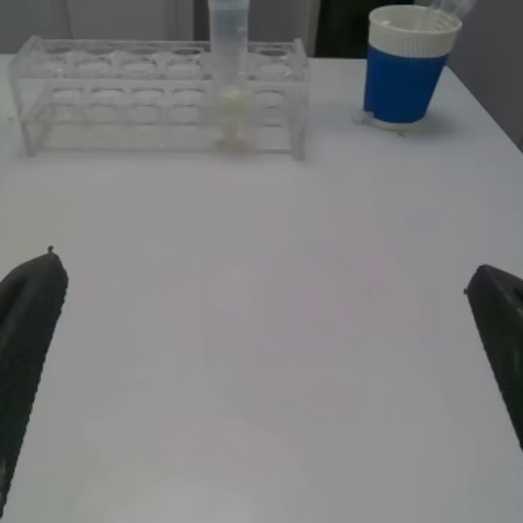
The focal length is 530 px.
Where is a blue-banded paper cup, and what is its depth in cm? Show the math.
Position in the image: (410, 50)
Opposite edges: (368, 65), (442, 69)
Apparent size = √((442 − 368)² + (69 − 65)²) = 74 px
Physical size ≈ 6.2 cm
Depth = focal length × physical size ÷ apparent size = 530 × 6.2 ÷ 74 = 44.4 cm
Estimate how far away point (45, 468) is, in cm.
24.1
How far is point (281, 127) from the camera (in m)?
0.47
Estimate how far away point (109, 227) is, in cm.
37.8
